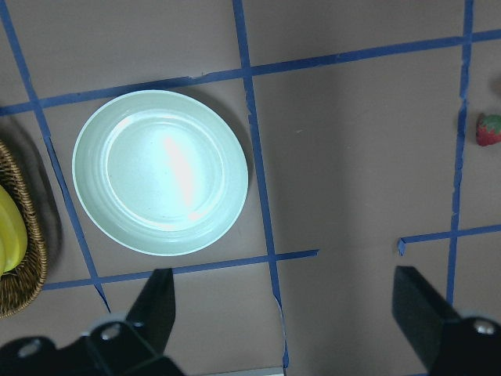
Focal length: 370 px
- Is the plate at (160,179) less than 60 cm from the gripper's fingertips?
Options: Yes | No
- Yes
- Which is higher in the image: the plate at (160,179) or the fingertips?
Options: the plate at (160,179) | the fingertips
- the plate at (160,179)
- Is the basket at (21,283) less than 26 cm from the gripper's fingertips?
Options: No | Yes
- No
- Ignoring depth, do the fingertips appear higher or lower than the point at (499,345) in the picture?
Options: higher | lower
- higher
